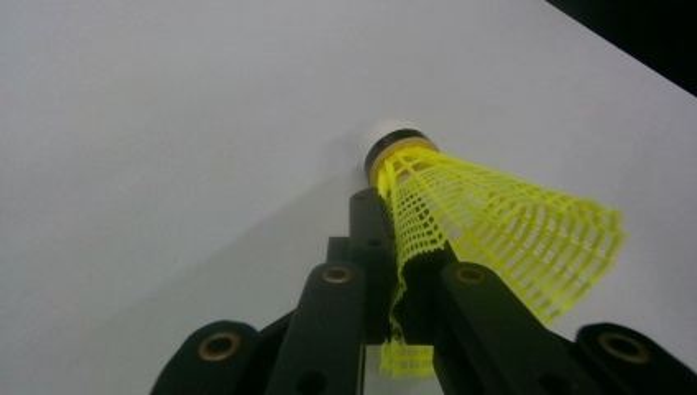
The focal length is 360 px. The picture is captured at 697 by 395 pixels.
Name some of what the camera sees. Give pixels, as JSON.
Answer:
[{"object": "yellow shuttlecock", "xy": [493, 223]}]

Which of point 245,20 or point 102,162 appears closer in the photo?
point 102,162

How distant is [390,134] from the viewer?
11.3cm

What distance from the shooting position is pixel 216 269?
10.8cm

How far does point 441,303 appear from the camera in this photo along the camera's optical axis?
70 millimetres

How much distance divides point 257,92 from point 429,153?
89 mm

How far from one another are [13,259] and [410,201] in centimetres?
10.7

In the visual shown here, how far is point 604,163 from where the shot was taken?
0.20m

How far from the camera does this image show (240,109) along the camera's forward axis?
0.481ft

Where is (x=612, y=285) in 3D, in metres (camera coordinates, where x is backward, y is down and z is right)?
(-0.149, 0.037, 0.111)

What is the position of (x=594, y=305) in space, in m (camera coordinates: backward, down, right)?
(-0.140, 0.043, 0.097)

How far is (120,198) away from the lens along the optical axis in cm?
11.2

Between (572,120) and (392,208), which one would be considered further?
(572,120)

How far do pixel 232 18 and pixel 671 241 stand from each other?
24.4cm

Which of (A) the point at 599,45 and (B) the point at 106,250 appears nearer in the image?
(B) the point at 106,250

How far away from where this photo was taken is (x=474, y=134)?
0.589ft

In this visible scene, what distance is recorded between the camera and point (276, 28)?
184 mm

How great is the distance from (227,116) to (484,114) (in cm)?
13.1
